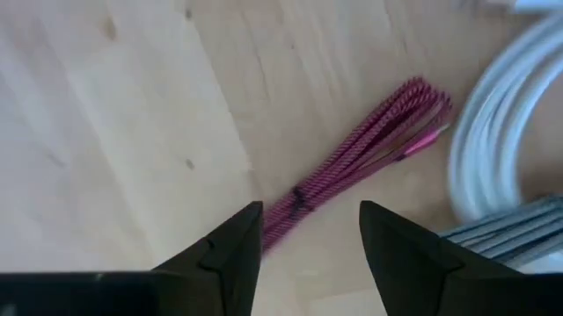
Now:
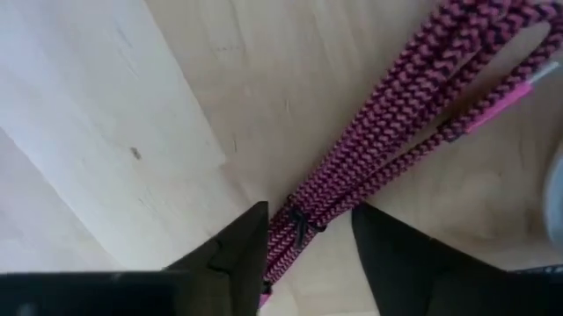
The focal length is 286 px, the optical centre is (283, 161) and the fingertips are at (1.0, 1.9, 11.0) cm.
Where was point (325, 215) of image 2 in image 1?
[316, 199]
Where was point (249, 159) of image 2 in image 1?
[266, 165]
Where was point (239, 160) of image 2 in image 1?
[260, 166]
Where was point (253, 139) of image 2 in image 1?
[270, 153]
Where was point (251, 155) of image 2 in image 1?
[267, 163]
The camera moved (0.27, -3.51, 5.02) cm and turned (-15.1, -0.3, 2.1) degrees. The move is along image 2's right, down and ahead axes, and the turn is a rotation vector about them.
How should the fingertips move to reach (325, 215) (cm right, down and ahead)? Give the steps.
In image 1: (316, 199)
Lens distortion: small
Corrected for the turn = (316, 199) rotated by (15.1, 0.3, -2.1) degrees = (318, 122)
Parallax in y = 122 - 215 = -93 px
Pixels from centre = 122 - 161 = -39 px
Depth = (focal length · move down - pixels from centre · move ahead) / parallax = (286 · (-3.51) - (-39) · 5.02) / (-93) = (-1003.86 - (-195.78)) / (-93) = -808.08 / (-93) = 8.7 cm
Right of the camera = (x - centre x) · depth / focal length = (325 - 283) · 8.7 / 286 = 1.3 cm
Down from the camera = (y - centre y) · depth / focal length = (215 - 161) · 8.7 / 286 = 1.6 cm
From the fingertips = (right, down, depth) - fingertips = (1.3, 1.6, 8.7) - (1.0, 1.9, 11.0) = (0.3, -0.3, -2.3) cm
Would the fingertips close on that exact spot? maybe
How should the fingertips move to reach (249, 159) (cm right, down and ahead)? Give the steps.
In image 1: (266, 165)
Lens distortion: small
Corrected for the turn = (266, 165) rotated by (15.1, 0.3, -2.1) degrees = (266, 89)
Parallax in y = 89 - 159 = -70 px
Pixels from centre = 89 - 161 = -72 px
Depth = (focal length · move down - pixels from centre · move ahead) / parallax = (286 · (-3.51) - (-72) · 5.02) / (-70) = (-1003.86 - (-361.44)) / (-70) = -642.42 / (-70) = 9.2 cm
Right of the camera = (x - centre x) · depth / focal length = (249 - 283) · 9.2 / 286 = -1.1 cm
Down from the camera = (y - centre y) · depth / focal length = (159 - 161) · 9.2 / 286 = -0.1 cm
From the fingertips = (right, down, depth) - fingertips = (-1.1, -0.1, 9.2) - (1.0, 1.9, 11.0) = (-2.1, -2.0, -1.8) cm
Would the fingertips close on that exact spot? no
